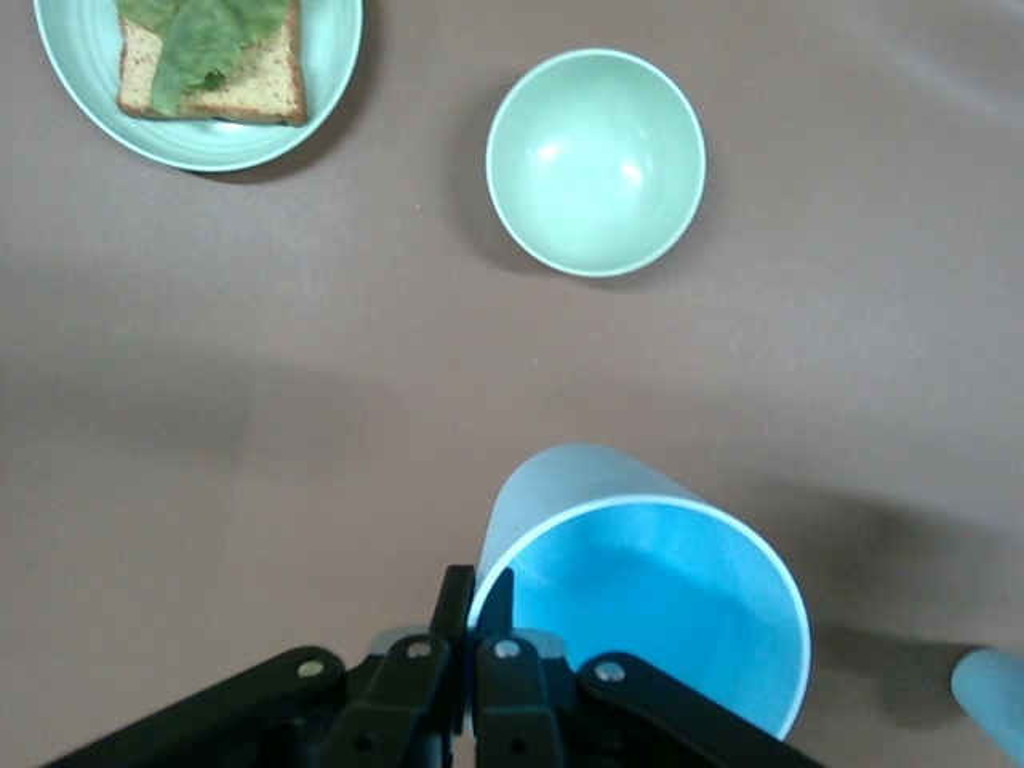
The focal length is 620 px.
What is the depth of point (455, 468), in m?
0.458
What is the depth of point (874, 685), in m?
0.499
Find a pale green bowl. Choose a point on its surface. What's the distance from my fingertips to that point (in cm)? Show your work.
Where the fingertips would meet: pixel (478, 625), depth ≈ 16.4 cm
Pale green bowl: pixel (596, 159), depth ≈ 42.0 cm
Forward = object depth − fingertip depth = 42.0 − 16.4 = 25.6 cm
Right of the fingertips ≈ 6.4 cm
Down from the fingertips ≈ -22.0 cm
Total distance = √(forward² + right² + down²) = √(25.6² + 6.4² + (-22.0)²) = 34.4 cm
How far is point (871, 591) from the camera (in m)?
0.488
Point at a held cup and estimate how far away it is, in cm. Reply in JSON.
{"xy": [671, 592], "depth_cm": 19.5}
